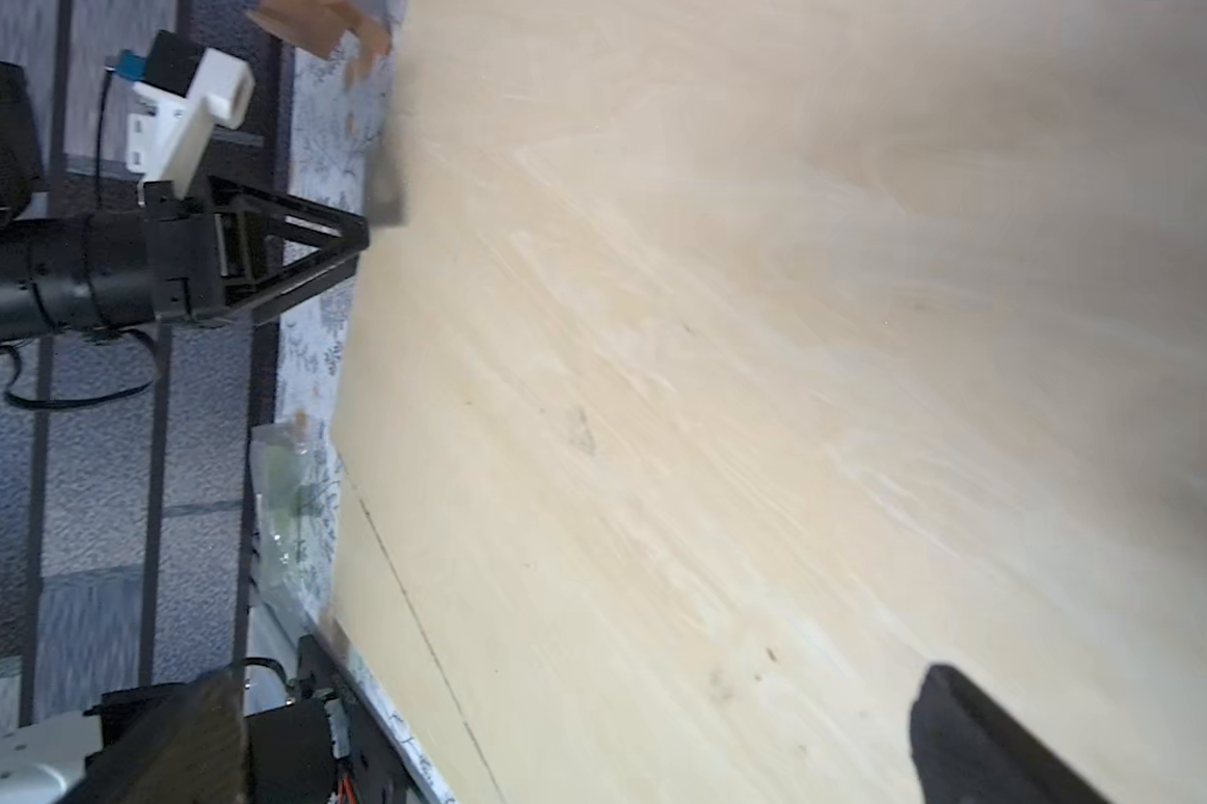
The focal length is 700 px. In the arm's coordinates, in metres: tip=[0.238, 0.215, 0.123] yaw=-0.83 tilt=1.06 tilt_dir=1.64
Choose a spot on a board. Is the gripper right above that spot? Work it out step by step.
Board: pixel (993, 323)
Spot straight below the gripper: (943, 593)
Gap right in the picture ≈ 0.013 m
Gap up in the picture ≈ 0.053 m
Picture right, in the arm's axes = (cos(yaw), sin(yaw)) = (cos(-0.83), sin(-0.83)) = (0.675, -0.738)
Picture up, in the arm's axes = (-sin(yaw), cos(yaw)) = (0.738, 0.675)
Move = gap right × picture right + gap up × picture up = 0.013 × (0.675, -0.738) + 0.053 × (0.738, 0.675) = (0.048, 0.026) m
Goal = tip + move = (0.238, 0.215) + (0.048, 0.026) = (0.286, 0.241) m
Distance to move = √(0.048² + 0.026²) = 0.055 m
Lined up (within 0.02 m)? 0.055 ≥ 0.02, so no
